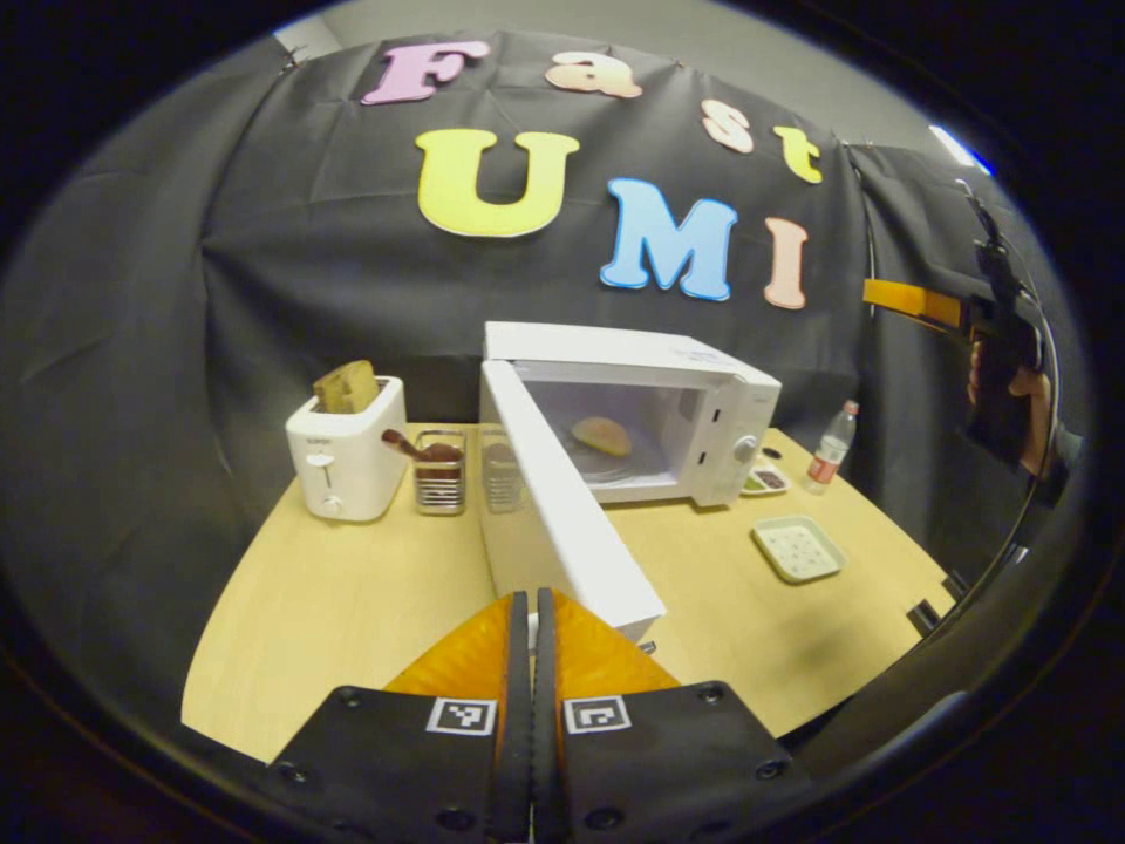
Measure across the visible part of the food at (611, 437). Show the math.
Real size ≈ 11.3 cm
Opposite edges: (575, 423), (631, 445)
Size in pixels = √((631 - 575)² + (445 - 423)²) = 60 px
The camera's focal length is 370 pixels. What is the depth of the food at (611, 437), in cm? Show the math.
Depth = focal length · real size / size in pixels = 370 · 11.3 / 60 = 69.7 cm
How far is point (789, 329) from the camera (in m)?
0.880
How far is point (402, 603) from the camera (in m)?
0.387
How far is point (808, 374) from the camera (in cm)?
91.6
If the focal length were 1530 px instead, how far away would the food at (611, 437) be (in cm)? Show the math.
Depth = focal length · real size / size in pixels = 1530 · 11.3 / 60 = 288.1 cm
